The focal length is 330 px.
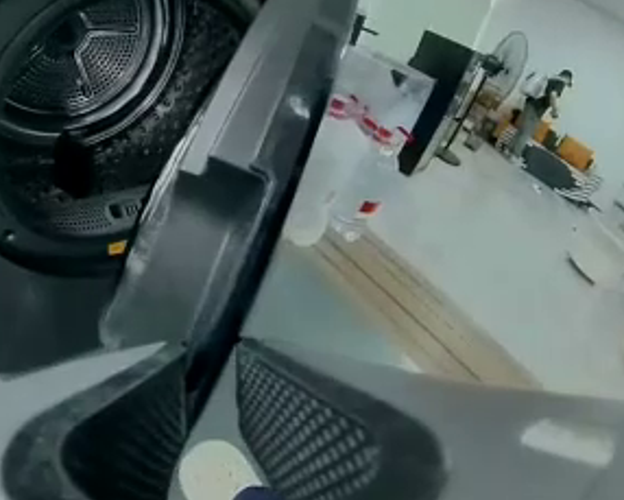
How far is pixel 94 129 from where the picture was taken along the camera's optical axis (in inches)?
26.37

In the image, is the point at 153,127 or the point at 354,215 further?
the point at 354,215

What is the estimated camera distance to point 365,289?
1217 millimetres

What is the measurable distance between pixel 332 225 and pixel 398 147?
0.42 meters

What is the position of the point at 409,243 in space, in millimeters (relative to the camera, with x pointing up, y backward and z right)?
(29, -1904, 537)

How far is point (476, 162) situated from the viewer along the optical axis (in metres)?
3.91

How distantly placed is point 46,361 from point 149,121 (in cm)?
61.3

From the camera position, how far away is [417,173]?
9.286 ft

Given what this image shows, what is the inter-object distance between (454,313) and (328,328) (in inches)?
31.16

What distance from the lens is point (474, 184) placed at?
323.4cm

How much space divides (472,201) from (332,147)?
7.426 ft

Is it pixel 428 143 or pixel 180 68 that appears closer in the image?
pixel 180 68

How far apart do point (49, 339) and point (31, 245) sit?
0.779 feet

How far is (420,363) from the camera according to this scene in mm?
1073

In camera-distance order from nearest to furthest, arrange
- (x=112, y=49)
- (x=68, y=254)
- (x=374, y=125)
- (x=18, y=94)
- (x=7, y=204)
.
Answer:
1. (x=7, y=204)
2. (x=68, y=254)
3. (x=18, y=94)
4. (x=112, y=49)
5. (x=374, y=125)

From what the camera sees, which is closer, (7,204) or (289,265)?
(7,204)

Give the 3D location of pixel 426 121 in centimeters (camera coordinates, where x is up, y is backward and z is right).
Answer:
(93.7, -246.2, 91.0)

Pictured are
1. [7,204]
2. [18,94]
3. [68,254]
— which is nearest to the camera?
[7,204]

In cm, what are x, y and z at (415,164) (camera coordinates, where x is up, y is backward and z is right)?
(64.9, -265.5, 84.4)

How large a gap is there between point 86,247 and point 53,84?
18.99 inches

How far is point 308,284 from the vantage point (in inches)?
40.36

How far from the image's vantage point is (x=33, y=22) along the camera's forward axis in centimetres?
16.4

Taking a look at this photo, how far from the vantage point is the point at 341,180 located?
3.636ft
